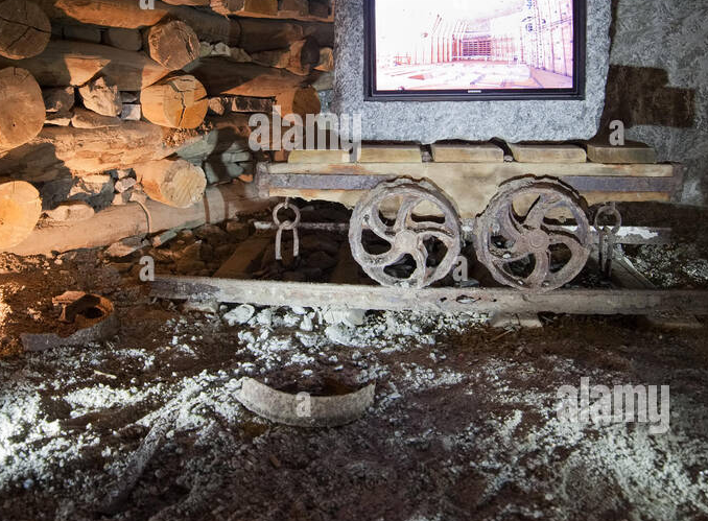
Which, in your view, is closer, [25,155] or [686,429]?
[686,429]

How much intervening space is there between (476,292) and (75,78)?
3.89 meters

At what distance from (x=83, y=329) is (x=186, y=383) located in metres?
0.97

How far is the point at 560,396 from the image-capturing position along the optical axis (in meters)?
3.53

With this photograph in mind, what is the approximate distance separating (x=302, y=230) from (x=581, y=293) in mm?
2796

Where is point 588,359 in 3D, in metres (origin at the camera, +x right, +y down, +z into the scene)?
(1.43, 0.58, 3.95)

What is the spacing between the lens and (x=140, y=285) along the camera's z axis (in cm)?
501

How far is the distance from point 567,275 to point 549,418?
4.17 ft

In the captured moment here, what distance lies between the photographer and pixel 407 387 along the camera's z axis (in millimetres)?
3647

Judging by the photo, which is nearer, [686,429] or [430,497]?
[430,497]

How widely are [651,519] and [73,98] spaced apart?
5.07 m

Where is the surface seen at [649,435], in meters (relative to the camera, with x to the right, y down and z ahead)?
(1.41, 0.82, 3.17)

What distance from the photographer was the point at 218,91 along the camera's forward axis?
6.41 m

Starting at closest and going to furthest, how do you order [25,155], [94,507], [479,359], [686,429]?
[94,507], [686,429], [479,359], [25,155]

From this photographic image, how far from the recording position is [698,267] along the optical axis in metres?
5.78

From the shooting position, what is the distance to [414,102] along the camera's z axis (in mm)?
4475

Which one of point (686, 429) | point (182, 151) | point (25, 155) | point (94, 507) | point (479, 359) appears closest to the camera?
point (94, 507)

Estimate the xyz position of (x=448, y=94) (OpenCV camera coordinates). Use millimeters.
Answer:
(694, -1250, 4396)

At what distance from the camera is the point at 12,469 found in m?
2.80

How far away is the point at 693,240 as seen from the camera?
6493 mm

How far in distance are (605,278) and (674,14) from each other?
3.22 metres

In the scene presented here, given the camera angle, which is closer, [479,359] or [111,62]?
[479,359]

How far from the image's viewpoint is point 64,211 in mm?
5320
